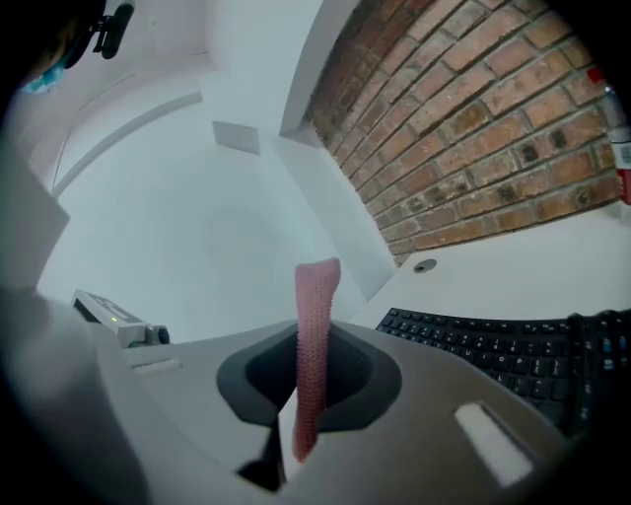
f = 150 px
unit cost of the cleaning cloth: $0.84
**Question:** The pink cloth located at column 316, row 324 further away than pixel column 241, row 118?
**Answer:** no

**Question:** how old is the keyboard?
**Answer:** i can't tell how old it is from a photo.

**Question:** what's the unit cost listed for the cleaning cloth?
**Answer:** $0.84

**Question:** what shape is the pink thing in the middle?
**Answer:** a long, narrow strip

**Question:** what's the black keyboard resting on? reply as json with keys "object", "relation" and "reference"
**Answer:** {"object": "black keyboard", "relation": "on", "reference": "white desk"}

